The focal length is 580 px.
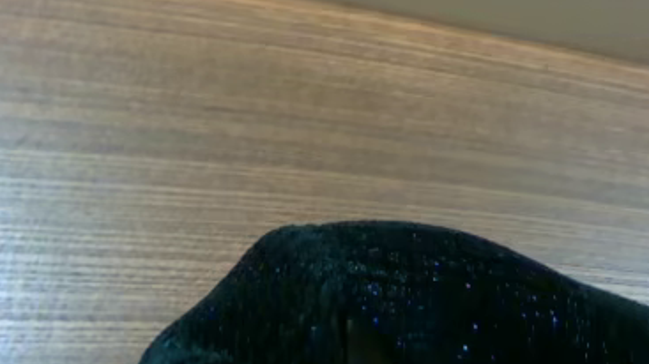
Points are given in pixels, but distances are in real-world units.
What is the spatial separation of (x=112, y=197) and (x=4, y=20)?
0.103m

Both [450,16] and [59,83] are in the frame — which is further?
[450,16]

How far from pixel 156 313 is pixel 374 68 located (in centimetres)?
16.5

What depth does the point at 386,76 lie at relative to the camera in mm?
309

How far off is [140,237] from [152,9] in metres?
0.117

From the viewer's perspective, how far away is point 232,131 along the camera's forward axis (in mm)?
280

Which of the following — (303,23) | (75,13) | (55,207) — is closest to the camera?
(55,207)

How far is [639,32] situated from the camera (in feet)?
1.061

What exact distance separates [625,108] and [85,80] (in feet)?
1.000

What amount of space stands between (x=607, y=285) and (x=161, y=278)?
22.6 centimetres

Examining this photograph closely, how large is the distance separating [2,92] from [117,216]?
7.9cm

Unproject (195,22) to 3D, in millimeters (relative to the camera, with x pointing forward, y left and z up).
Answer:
(291, 67, 83)

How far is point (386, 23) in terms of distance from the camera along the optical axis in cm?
31.8

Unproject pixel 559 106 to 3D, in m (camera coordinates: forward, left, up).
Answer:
(0.332, -0.137, 0.044)

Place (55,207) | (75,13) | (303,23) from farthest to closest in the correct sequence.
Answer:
(303,23) → (75,13) → (55,207)

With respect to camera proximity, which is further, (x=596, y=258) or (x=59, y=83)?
(x=596, y=258)

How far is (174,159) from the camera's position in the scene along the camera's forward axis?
26.9 cm

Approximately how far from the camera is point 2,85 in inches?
10.20

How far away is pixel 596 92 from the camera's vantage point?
34.2cm

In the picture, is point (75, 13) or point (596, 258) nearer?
point (75, 13)

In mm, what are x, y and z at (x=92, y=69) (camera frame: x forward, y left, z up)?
(271, 112, 54)

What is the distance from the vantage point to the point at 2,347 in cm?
23.3

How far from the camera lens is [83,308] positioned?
0.243m
